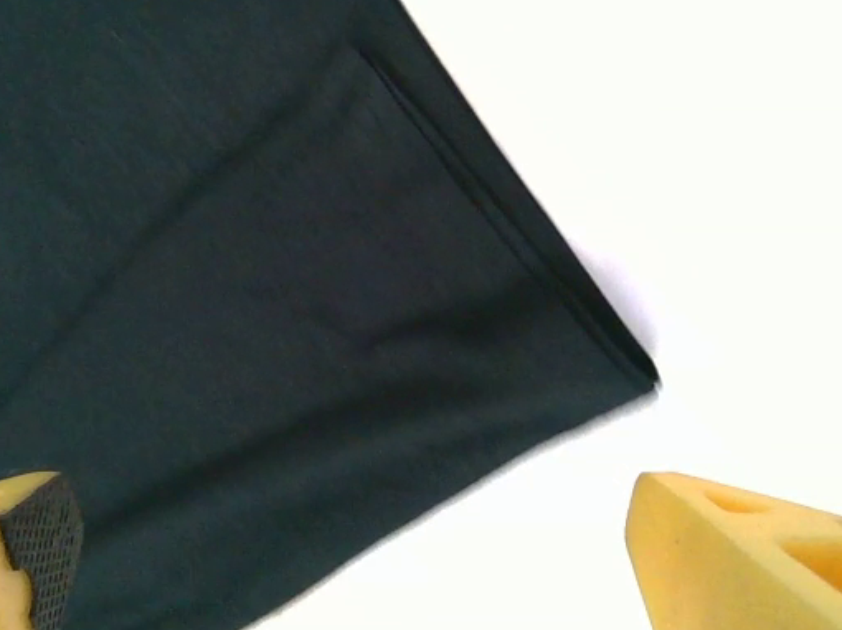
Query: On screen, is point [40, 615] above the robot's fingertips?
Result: no
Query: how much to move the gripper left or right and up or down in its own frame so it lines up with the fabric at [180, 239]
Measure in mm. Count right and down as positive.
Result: [-64, 29]
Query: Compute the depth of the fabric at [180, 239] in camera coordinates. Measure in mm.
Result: 249
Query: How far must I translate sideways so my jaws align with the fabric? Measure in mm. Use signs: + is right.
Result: -64
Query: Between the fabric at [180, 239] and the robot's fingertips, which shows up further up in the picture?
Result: the fabric at [180, 239]
